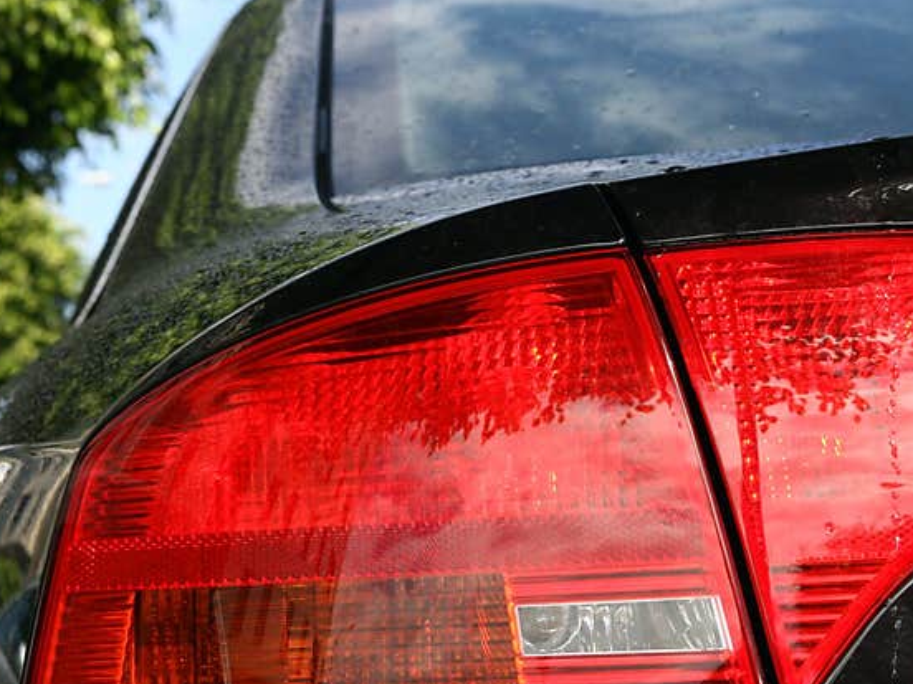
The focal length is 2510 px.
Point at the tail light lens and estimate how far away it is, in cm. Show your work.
Pixel: (402, 531)
Endpoints: (50, 585), (705, 481)
Span in pixels = √((705 - 50)² + (585 - 481)²) = 663 px
Actual span ≈ 27.0 cm
Distance from the camera = focal length · actual span / span in pixels = 2510 · 27.0 / 663 = 102.2 cm
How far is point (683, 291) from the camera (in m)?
1.024
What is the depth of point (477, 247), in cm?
103.4
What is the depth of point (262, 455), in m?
1.034
